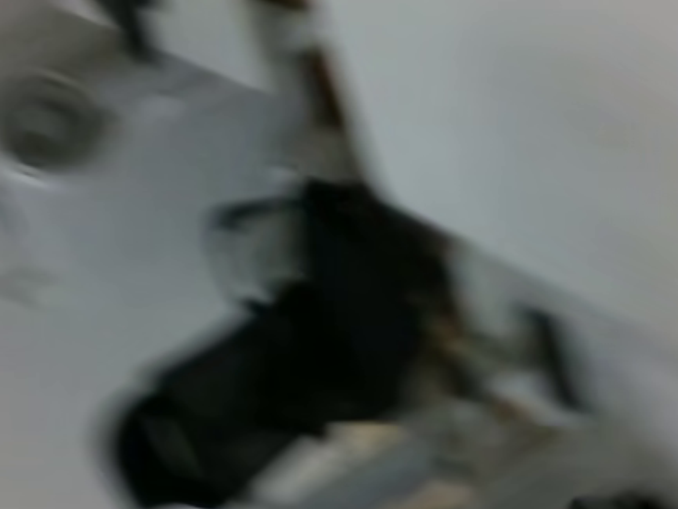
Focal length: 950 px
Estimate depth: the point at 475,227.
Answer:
26.4 in
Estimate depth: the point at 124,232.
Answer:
113.7 in
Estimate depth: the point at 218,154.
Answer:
114.3 in
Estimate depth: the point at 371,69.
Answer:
27.4 in
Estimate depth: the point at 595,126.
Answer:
19.7 in
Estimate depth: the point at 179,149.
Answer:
113.1 in
